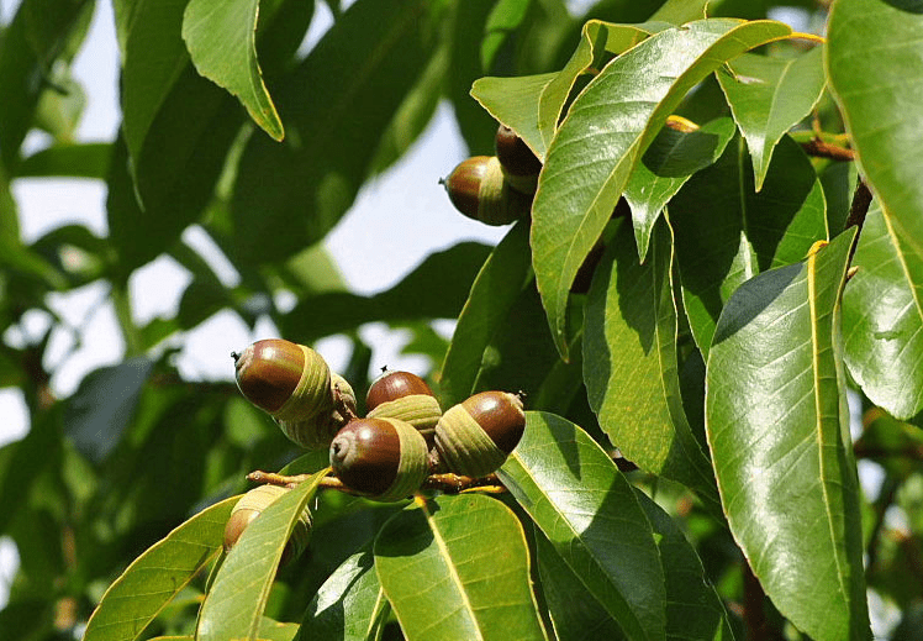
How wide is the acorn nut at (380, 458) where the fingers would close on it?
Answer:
Close to 16 mm.
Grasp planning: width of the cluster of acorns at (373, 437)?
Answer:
I'd put it at 58 mm.
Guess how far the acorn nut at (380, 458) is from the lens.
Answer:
Maybe 342 mm.
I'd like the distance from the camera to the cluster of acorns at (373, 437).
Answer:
It's roughly 344 mm from the lens.
